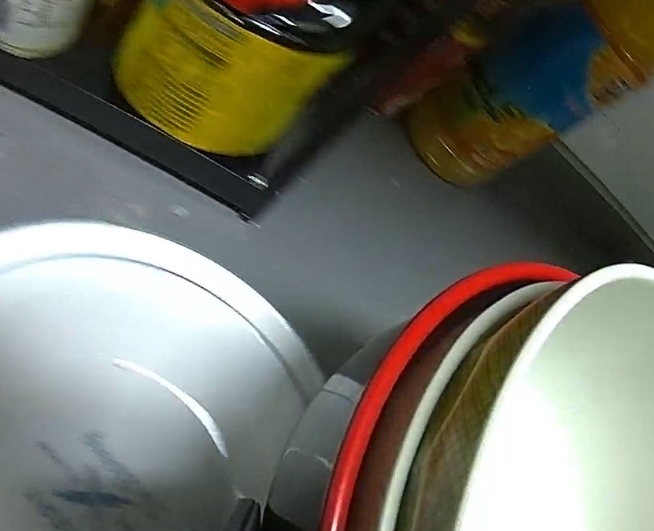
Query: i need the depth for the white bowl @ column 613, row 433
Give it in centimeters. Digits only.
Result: 16.3
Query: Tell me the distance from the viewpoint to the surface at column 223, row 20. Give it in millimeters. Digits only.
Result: 206
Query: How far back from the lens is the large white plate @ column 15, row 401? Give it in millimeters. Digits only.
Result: 185
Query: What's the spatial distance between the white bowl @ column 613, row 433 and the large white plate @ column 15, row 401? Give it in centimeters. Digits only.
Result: 20.4
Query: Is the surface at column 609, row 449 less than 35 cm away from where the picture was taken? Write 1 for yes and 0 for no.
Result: 1
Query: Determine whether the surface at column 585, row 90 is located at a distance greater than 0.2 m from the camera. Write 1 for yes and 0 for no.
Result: 1
